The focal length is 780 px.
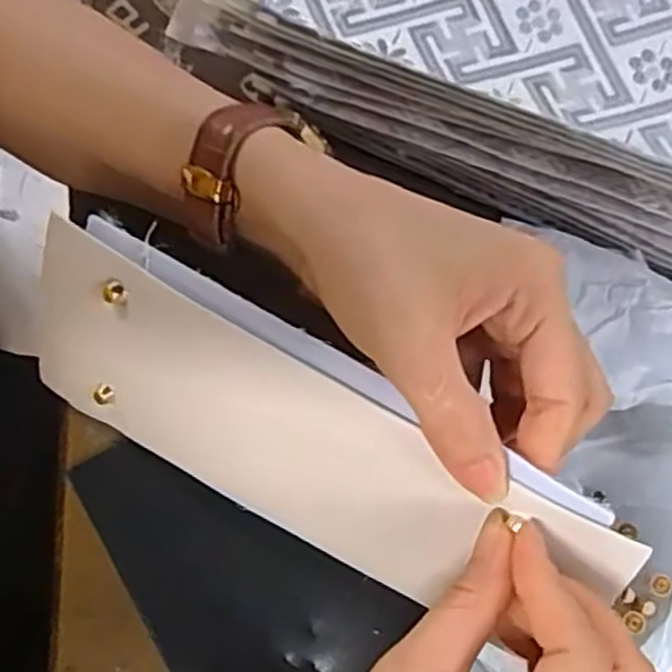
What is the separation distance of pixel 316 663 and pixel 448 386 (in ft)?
0.490

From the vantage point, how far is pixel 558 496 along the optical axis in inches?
9.52

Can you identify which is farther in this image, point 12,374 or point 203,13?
point 12,374

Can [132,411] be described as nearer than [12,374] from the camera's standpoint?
Yes

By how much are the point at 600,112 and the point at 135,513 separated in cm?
24.5

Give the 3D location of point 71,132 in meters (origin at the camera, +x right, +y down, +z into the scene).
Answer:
(-0.110, -0.081, 0.346)

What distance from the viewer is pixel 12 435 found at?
514 mm

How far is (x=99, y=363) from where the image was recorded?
0.322 metres

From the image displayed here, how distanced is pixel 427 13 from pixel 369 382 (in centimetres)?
14.5

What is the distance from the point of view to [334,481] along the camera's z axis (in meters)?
0.284

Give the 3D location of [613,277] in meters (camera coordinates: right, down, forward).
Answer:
(0.118, -0.022, 0.338)

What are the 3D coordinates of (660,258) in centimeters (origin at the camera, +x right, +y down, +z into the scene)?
(14.2, -3.0, 34.8)

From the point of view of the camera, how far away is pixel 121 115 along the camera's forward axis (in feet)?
1.092

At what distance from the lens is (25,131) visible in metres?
0.366

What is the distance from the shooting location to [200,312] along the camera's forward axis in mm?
288

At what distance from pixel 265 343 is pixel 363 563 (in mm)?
96

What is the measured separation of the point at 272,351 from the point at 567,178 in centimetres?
15.1

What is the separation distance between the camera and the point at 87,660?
312 mm

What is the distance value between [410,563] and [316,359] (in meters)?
0.084

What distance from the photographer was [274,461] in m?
0.295
